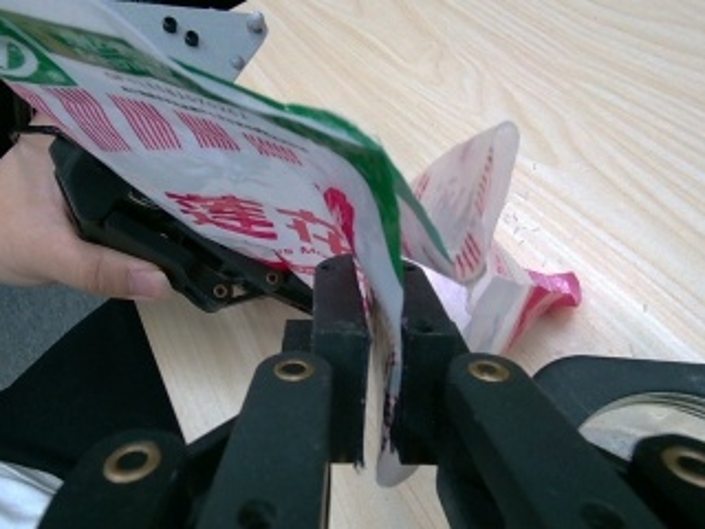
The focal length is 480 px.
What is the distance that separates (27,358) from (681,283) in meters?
1.181

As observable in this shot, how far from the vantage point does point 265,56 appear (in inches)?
14.32

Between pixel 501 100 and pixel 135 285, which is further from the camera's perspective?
pixel 501 100

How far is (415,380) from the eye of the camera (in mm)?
78

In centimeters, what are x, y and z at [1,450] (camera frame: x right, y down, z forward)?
(-22.4, 11.9, 29.0)

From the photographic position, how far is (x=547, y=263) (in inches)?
9.37

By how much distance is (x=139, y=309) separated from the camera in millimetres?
266

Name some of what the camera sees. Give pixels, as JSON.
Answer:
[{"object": "bag", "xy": [221, 175]}]

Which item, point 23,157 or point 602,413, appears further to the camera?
point 23,157

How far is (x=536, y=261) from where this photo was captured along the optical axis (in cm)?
23.9

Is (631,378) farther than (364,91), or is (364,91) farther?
(364,91)

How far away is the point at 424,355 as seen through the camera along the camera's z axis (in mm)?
78

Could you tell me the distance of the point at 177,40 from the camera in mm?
139

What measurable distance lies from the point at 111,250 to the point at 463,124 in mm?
210

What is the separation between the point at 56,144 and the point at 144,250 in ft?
0.163

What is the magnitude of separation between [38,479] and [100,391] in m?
0.066

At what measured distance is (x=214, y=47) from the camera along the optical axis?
0.477 ft

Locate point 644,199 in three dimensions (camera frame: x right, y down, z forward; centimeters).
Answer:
(14.5, -3.2, 24.7)
